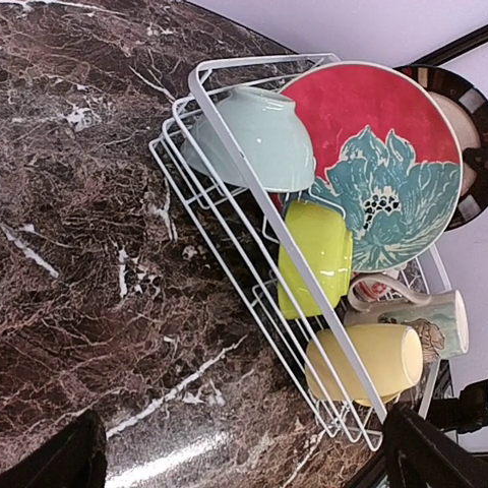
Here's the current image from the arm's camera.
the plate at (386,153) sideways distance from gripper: 5.5 in to the right
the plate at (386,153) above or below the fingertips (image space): above
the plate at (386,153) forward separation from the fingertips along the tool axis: 10.1 in
